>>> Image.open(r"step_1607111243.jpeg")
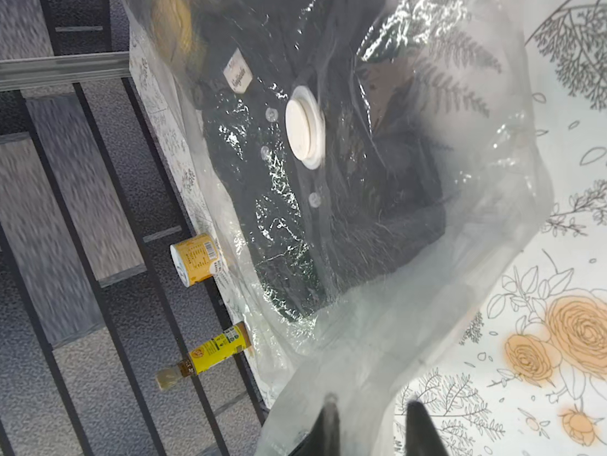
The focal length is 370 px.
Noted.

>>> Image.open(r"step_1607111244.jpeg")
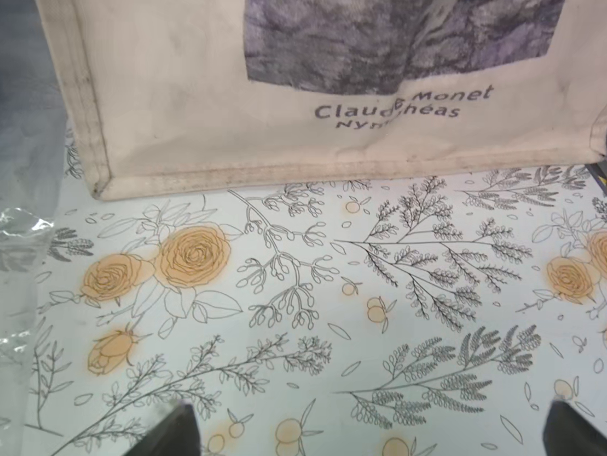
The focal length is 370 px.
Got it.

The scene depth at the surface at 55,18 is 18 cm.
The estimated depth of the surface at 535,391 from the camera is 17 cm.
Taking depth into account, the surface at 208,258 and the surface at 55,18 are 12 cm apart.
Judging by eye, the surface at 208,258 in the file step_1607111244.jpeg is 22 cm from the camera.
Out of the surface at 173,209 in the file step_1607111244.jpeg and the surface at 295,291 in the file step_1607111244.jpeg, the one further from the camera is the surface at 173,209 in the file step_1607111244.jpeg.
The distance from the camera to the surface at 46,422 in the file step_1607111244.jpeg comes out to 18 cm.
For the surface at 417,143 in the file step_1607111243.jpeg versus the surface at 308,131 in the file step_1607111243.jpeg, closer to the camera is the surface at 417,143 in the file step_1607111243.jpeg.
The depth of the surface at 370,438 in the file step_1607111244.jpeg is 17 cm.
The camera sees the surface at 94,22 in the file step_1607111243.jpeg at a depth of 72 cm.
